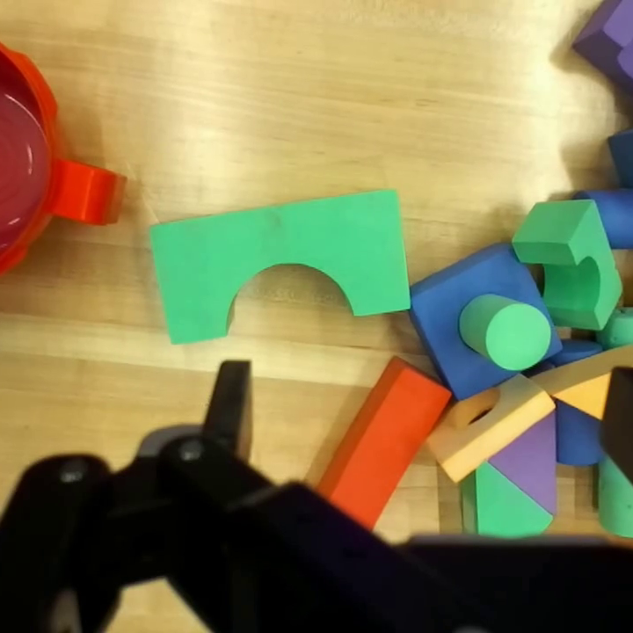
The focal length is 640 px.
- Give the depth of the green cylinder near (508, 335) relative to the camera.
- 35.9 centimetres
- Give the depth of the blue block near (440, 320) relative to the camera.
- 40.5 centimetres
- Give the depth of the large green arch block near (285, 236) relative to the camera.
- 39.1 centimetres
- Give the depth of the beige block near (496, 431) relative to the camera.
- 38.0 centimetres
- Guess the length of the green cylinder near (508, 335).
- 5.6 centimetres
